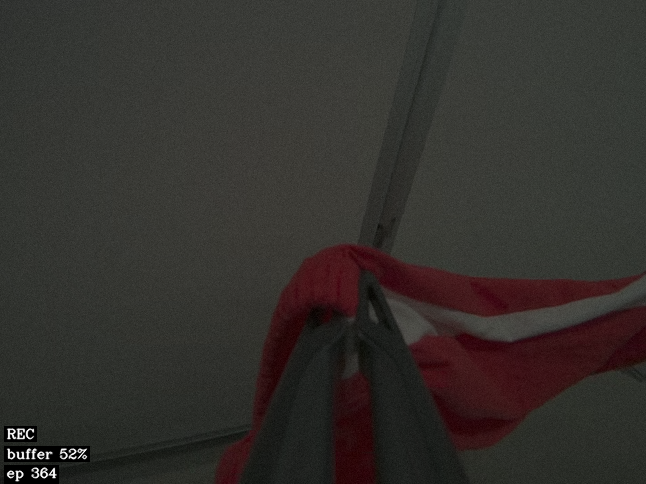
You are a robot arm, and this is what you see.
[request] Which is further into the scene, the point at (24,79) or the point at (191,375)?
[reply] The point at (191,375)
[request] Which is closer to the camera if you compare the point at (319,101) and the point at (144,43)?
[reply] The point at (144,43)
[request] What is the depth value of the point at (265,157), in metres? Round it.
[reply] About 0.41 metres
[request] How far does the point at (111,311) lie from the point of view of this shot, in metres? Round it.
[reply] About 0.44 metres
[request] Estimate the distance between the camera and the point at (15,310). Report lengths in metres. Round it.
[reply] About 0.40 metres
